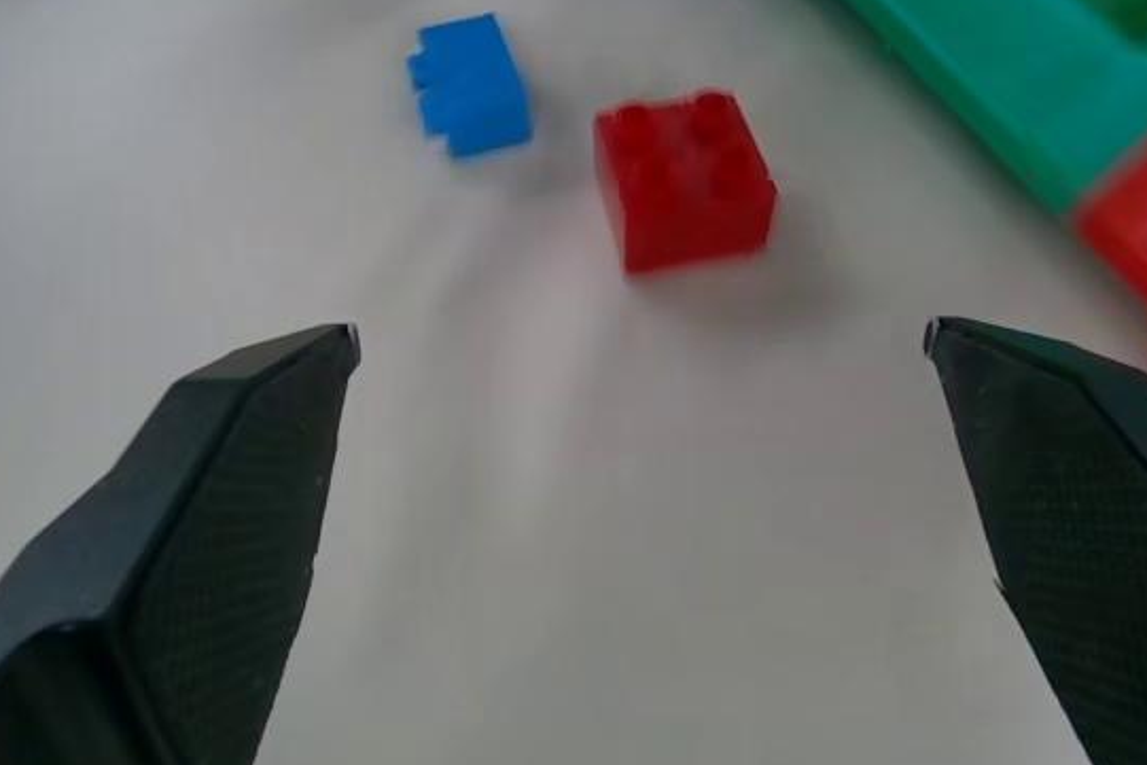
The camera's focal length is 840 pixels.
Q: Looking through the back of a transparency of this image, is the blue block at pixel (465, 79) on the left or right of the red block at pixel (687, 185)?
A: Right.
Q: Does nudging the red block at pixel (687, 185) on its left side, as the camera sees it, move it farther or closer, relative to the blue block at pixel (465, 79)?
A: Farther.
